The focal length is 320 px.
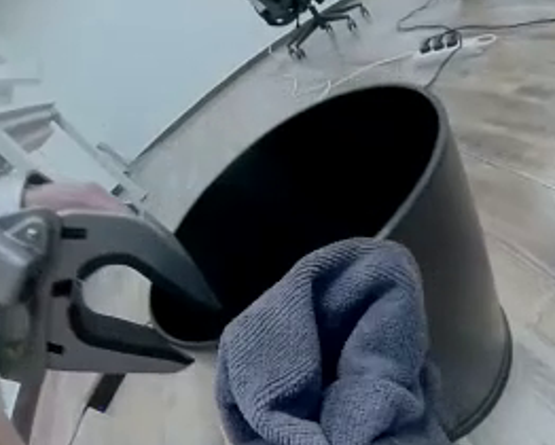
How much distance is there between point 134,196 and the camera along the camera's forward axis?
6.723 ft

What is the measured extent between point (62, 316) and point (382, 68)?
3.782ft

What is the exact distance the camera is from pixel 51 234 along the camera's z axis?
0.528ft

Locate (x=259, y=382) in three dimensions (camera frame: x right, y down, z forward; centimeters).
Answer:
(-0.7, 4.9, 9.3)

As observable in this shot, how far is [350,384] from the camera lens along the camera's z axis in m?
0.093

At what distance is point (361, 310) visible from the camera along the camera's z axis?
0.102 m

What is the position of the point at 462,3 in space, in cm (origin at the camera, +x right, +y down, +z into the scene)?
(77.3, -103.1, 119.3)

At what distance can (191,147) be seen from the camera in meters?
2.132

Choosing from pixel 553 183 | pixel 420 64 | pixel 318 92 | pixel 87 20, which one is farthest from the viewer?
pixel 87 20

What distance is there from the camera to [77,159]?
2.836 meters

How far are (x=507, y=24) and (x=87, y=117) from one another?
3.679 m

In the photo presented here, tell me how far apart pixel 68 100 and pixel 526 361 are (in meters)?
4.048

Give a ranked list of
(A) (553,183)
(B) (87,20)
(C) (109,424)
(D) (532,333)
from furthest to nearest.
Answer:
(B) (87,20), (C) (109,424), (A) (553,183), (D) (532,333)

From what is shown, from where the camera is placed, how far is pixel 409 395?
91 mm

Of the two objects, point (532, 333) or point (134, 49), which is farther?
point (134, 49)

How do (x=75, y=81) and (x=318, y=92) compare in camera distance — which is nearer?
(x=318, y=92)

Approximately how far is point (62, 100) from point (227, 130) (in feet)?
8.199

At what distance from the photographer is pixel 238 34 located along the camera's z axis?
3298mm

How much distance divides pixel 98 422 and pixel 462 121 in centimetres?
101.7

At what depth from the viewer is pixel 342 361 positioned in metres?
0.099

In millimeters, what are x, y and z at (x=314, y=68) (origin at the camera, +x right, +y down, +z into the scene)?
(171, -806, 1637)

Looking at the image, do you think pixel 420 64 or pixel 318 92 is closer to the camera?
pixel 420 64

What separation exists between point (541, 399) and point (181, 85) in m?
3.775
